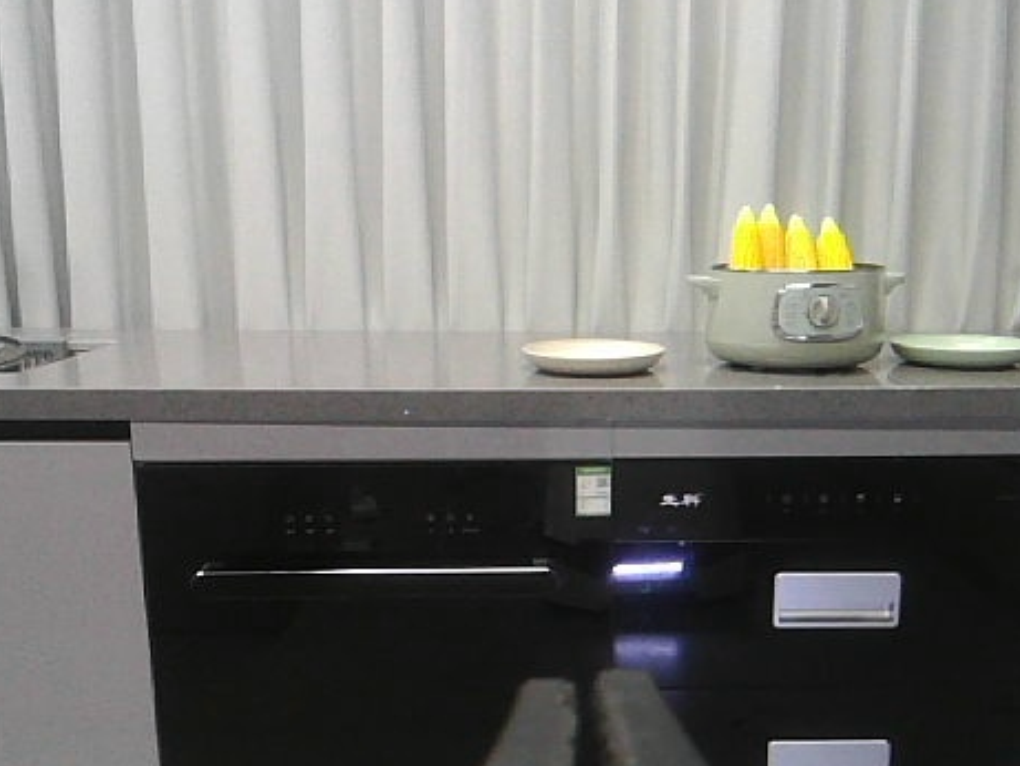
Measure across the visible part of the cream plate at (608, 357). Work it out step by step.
Physical size ≈ 16.9 cm
Opposite edges: (527, 357), (658, 357)
Size in the image = 658 - 527 = 131 px
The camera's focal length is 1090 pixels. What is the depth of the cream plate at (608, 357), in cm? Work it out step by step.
Depth = focal length · physical size / size in the image = 1090 · 16.9 / 131 = 140.6 cm
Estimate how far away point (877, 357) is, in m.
1.568
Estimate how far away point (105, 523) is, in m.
1.327
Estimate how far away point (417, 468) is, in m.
1.340
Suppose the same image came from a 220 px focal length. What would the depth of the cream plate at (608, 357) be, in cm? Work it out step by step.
Depth = focal length · physical size / size in the image = 220 · 16.9 / 131 = 28.4 cm
